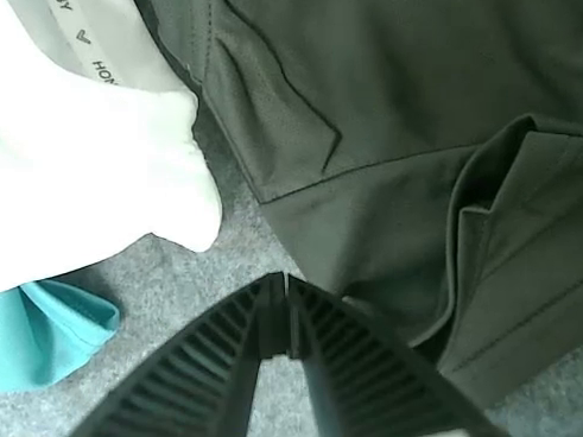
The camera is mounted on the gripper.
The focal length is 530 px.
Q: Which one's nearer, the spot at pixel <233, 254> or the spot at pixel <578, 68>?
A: the spot at pixel <578, 68>
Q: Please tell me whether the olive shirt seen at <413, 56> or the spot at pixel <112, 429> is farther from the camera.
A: the olive shirt seen at <413, 56>
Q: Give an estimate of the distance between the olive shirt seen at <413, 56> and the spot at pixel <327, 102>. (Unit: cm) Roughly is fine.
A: ~4 centimetres
